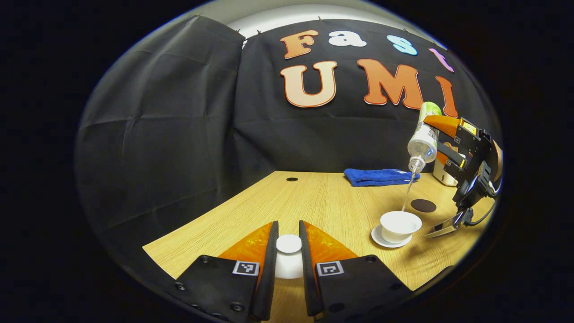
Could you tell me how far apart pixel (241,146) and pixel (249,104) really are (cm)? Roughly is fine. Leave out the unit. 30
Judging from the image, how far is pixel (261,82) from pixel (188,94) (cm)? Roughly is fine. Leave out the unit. 47
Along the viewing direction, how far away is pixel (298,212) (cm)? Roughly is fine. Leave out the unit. 37
